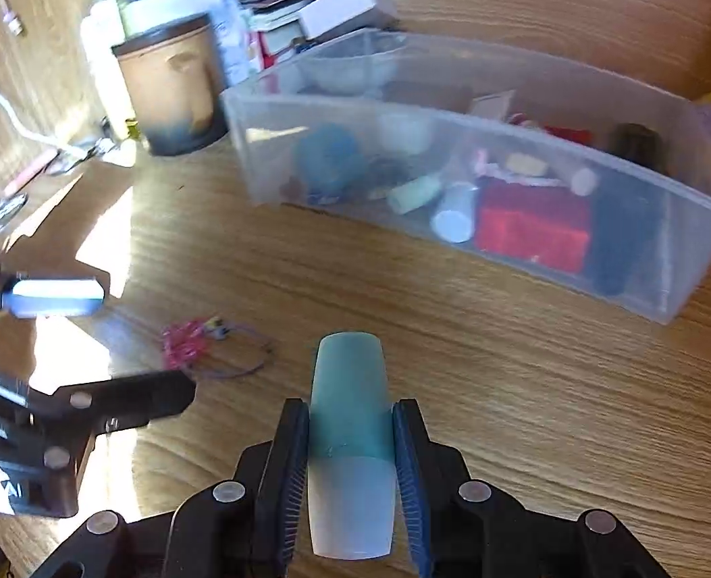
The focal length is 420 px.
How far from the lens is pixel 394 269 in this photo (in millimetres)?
207

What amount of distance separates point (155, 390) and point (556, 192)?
17.0 centimetres

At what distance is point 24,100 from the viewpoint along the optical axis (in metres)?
0.333

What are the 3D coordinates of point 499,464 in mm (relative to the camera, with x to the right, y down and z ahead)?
(52, 62, 133)

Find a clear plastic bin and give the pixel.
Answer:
(685, 273)

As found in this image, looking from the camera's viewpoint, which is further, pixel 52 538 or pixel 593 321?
pixel 593 321

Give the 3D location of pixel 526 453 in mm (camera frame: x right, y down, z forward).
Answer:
(63, 59, 135)

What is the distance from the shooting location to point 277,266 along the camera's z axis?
0.217m

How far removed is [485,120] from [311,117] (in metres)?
0.084

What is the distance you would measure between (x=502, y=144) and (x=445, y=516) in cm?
13.7

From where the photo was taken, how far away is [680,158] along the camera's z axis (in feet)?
0.665

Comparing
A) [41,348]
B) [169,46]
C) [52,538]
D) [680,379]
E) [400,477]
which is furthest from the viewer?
[169,46]

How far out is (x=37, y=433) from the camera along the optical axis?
84 millimetres

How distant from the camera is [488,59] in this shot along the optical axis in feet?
0.860

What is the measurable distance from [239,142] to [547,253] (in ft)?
0.581

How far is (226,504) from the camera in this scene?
7.1 cm

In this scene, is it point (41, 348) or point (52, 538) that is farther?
point (41, 348)

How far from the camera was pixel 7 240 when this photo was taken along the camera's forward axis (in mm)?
287
